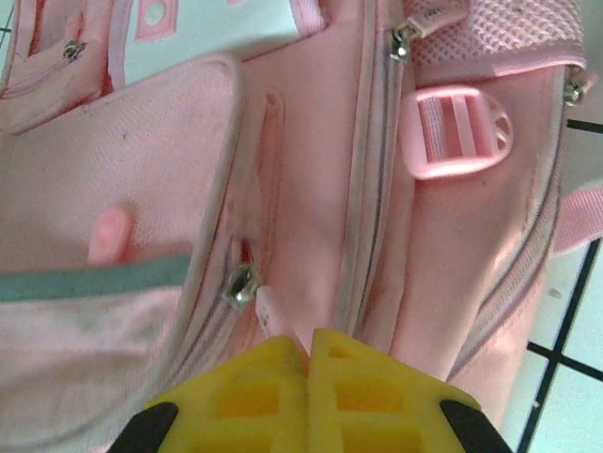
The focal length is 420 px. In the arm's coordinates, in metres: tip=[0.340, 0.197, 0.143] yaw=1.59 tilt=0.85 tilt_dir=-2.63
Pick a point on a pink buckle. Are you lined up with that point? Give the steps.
Pink buckle: at (457, 132)
Spot straight below the gripper: (385, 339)
Offset right in the picture ~ 0.030 m
Offset up in the picture ~ 0.069 m
Picture right, in the arm's axes = (cos(yaw), sin(yaw)) = (cos(1.59), sin(1.59)) = (-0.019, 1.000)
Picture up, in the arm's axes = (-sin(yaw), cos(yaw)) = (-1.000, -0.019)
Move = offset right * picture right + offset up * picture up = 0.030 * (-0.019, 1.000) + 0.069 * (-1.000, -0.019) = (-0.070, 0.029) m
New position = tip + move = (0.340, 0.197) + (-0.070, 0.029) = (0.270, 0.226) m
Length of the move = sqrt((-0.070)**2 + 0.029**2) = 0.076 m
Lined up (within 0.02 m)? 0.076 >= 0.02, so no
